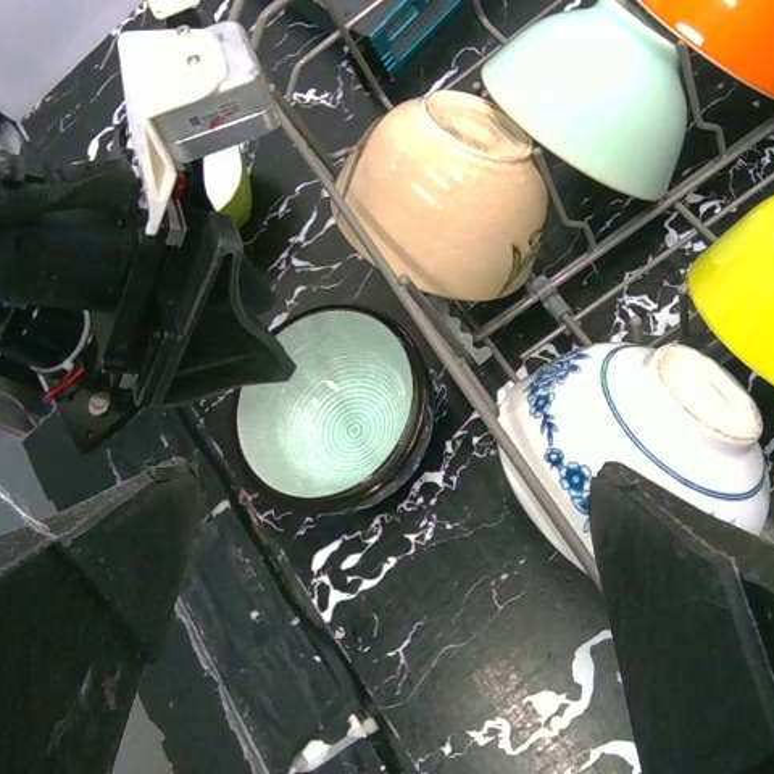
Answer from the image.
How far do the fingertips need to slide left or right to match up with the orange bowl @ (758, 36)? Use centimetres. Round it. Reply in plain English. About 17 centimetres right.
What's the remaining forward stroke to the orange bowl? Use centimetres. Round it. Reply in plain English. Roughly 26 centimetres.
